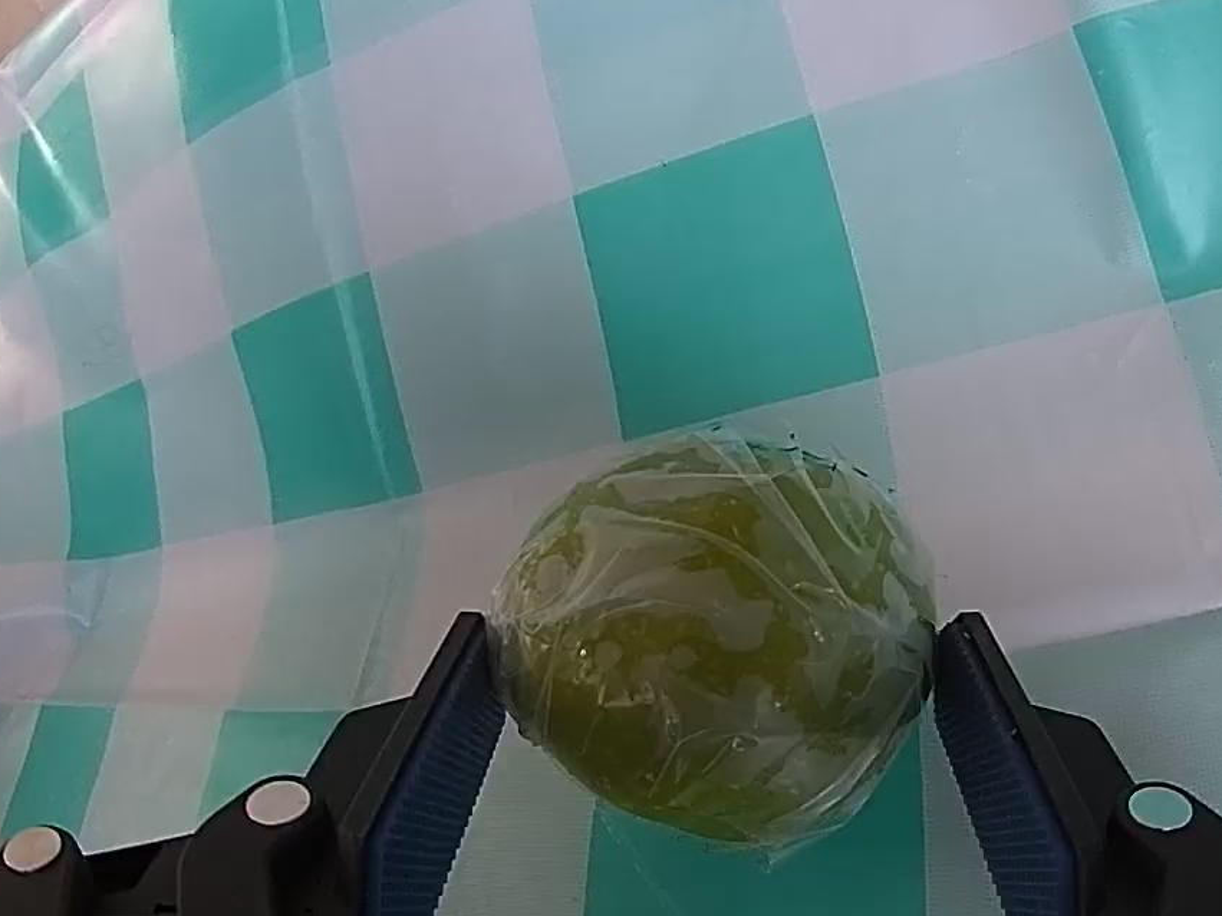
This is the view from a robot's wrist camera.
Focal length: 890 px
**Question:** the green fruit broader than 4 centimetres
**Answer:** Yep

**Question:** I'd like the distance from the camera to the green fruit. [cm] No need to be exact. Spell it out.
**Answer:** Ten centimetres

